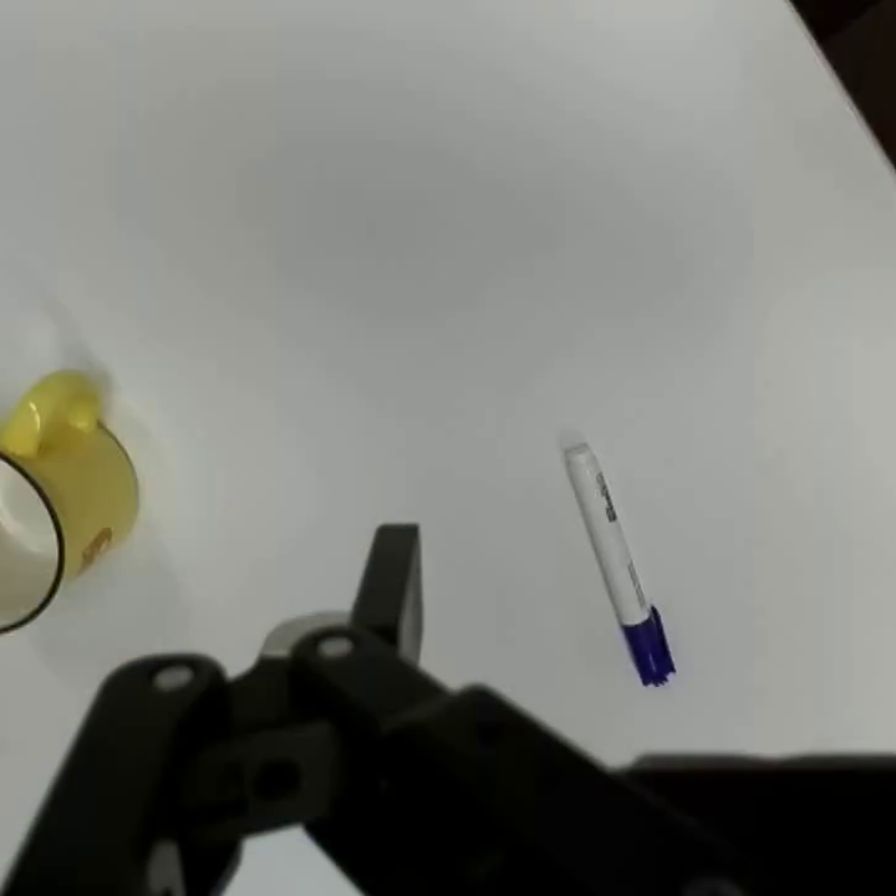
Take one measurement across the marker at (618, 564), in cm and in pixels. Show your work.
Physical size ~ 13.8 cm
Edges: (572, 438), (662, 683)
Apparent size = sqrt((662 - 572)**2 + (683 - 438)**2) = 261 px
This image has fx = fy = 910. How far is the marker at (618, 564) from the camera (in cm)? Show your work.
Distance = focal length * physical size / apparent size = 910 * 13.8 / 261 = 48.1 cm
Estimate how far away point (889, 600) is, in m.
0.466
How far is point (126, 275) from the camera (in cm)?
45.7
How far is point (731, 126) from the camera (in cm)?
41.5
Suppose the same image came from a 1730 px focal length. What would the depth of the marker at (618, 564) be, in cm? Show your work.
Distance = focal length * physical size / apparent size = 1730 * 13.8 / 261 = 91.5 cm
